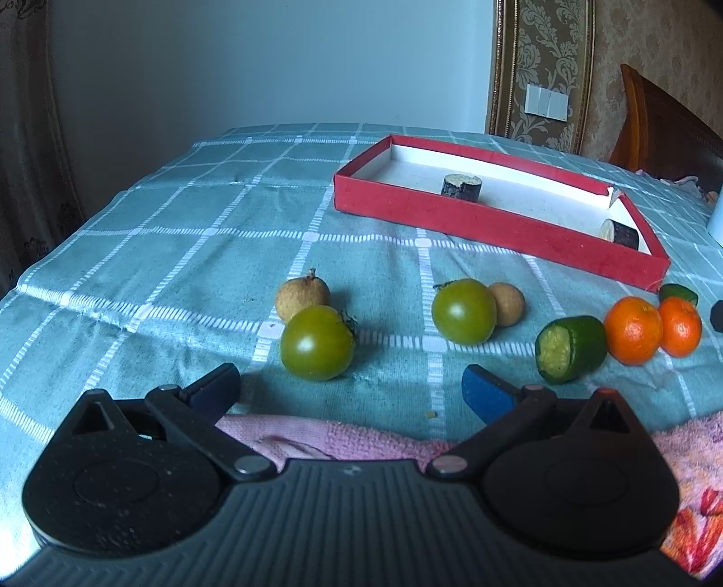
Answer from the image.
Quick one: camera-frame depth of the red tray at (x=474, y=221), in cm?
Roughly 25.0 centimetres from the viewpoint.

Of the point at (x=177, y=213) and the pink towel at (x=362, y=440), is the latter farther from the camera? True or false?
False.

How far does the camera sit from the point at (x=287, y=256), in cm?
Depth: 24.4 centimetres.

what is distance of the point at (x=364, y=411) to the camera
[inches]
5.6 inches, roughly.

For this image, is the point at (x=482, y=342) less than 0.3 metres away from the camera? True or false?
True.

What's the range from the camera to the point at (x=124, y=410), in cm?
The camera is 7.9 centimetres from the point at (x=124, y=410).

